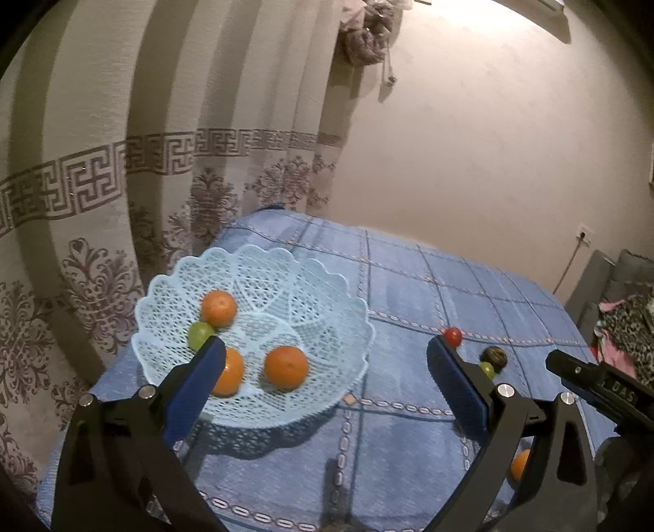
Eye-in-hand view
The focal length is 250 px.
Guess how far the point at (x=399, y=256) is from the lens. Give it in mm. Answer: ~477 mm
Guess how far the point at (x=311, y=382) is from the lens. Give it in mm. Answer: ~205 mm
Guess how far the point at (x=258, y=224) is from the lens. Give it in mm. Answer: ~442 mm
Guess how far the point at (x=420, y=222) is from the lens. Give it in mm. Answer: ~1114 mm
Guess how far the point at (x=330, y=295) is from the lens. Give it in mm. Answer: ~274 mm
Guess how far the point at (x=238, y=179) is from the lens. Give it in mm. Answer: ~405 mm
